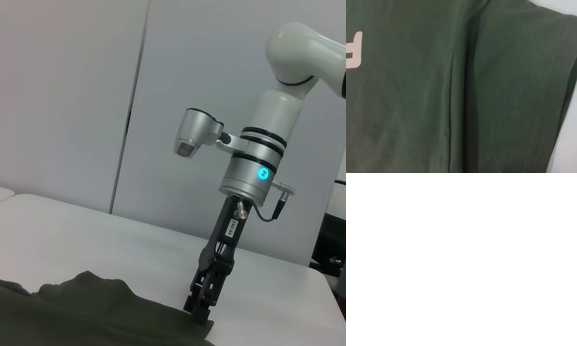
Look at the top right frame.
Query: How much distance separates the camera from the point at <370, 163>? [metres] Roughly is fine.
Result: 0.25
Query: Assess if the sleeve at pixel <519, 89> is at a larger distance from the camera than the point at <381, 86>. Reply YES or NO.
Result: NO
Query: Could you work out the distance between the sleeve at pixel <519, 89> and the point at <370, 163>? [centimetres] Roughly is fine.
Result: 18
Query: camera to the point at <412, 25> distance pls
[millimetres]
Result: 258
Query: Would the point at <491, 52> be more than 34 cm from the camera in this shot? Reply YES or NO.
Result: NO
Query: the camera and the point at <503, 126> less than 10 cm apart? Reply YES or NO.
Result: NO
